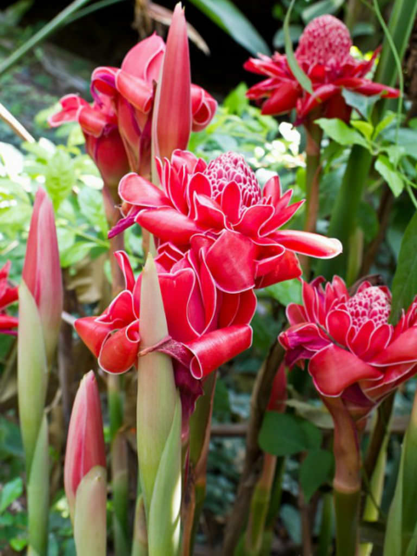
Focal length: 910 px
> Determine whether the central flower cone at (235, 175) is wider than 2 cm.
Yes.
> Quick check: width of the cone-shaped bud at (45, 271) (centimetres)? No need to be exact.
3
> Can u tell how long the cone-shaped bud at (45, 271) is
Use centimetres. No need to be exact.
13
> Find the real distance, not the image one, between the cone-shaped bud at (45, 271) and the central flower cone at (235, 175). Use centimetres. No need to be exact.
18
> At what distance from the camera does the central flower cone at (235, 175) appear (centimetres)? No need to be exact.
58
